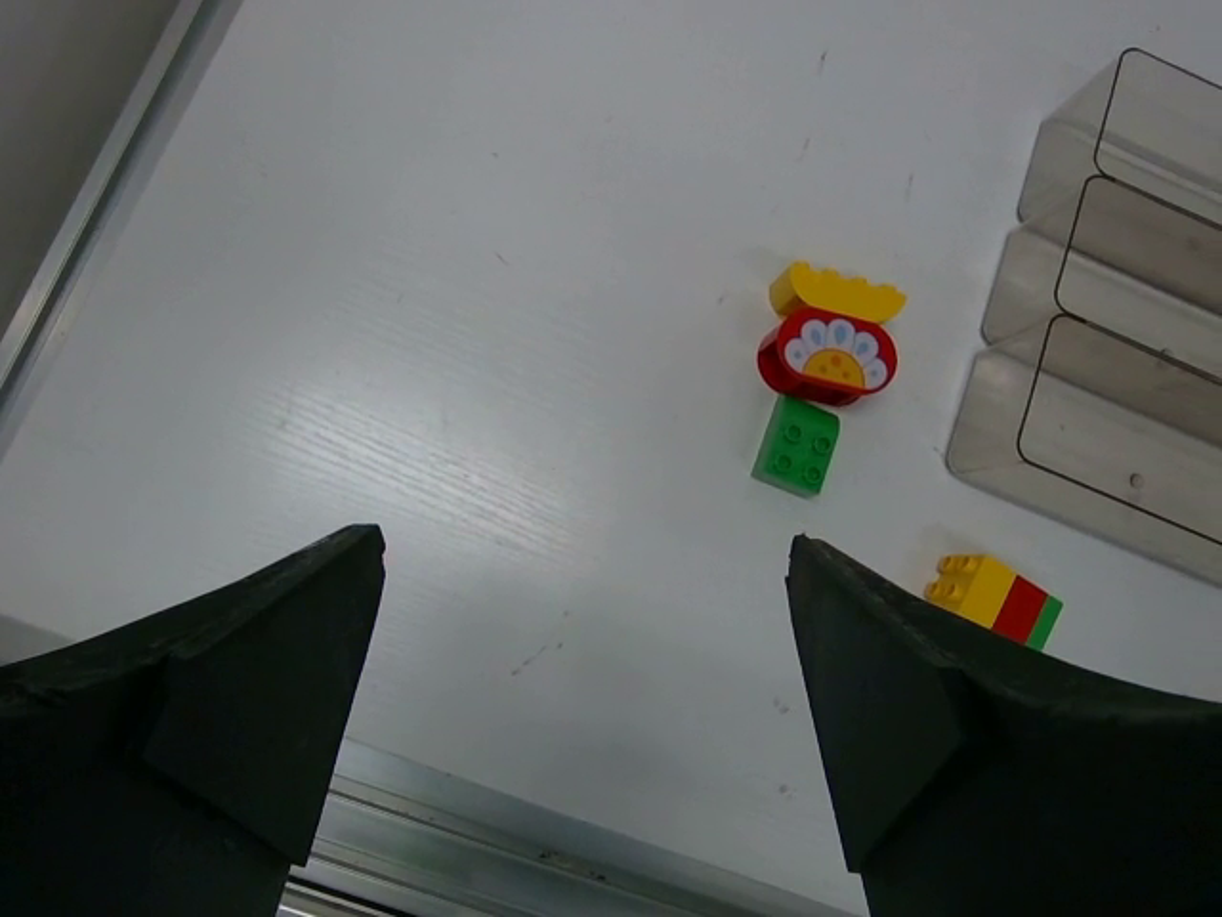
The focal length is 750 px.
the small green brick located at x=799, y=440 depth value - 37.2 centimetres
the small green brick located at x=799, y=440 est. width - 3.5 centimetres
